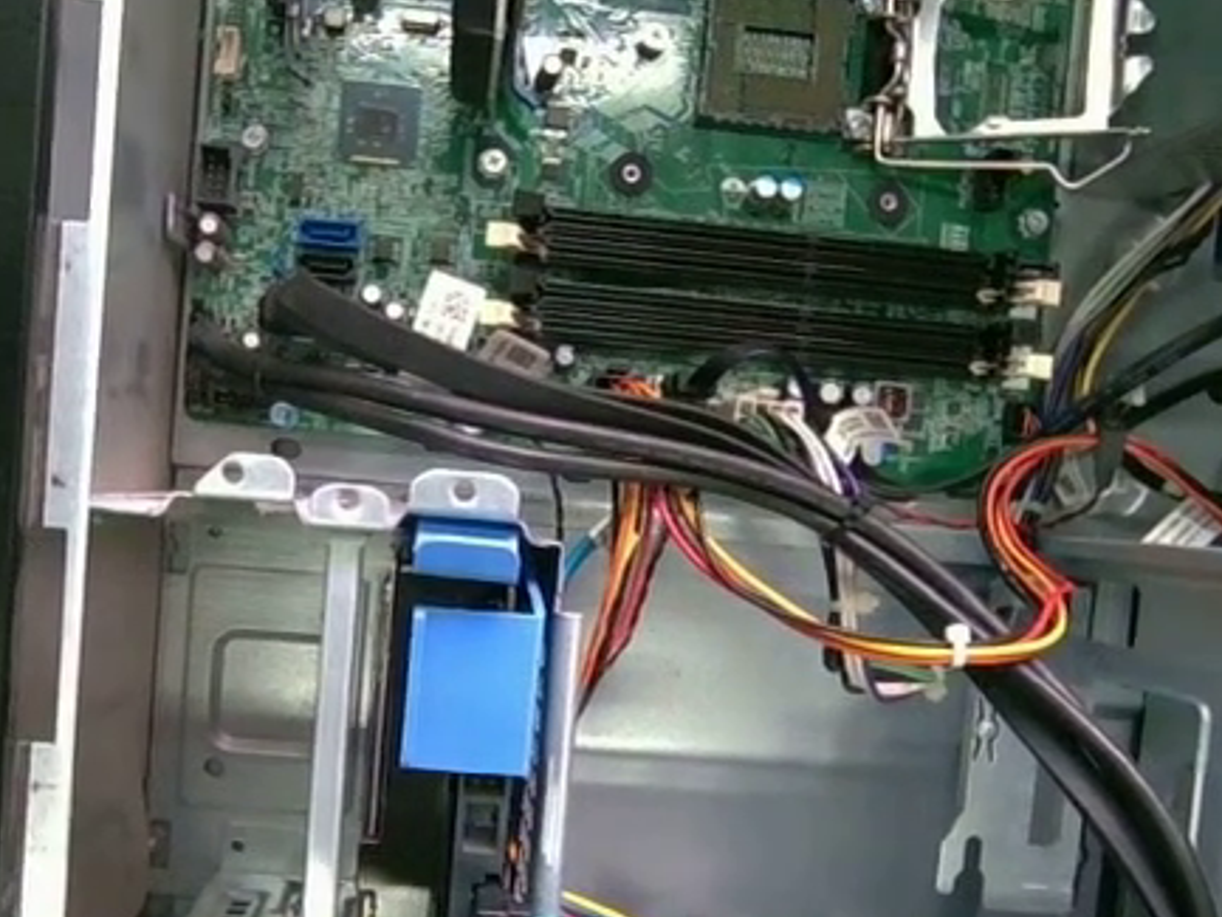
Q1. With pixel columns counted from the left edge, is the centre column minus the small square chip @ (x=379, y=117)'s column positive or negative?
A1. Positive

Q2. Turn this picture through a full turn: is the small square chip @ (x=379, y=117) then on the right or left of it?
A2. Left

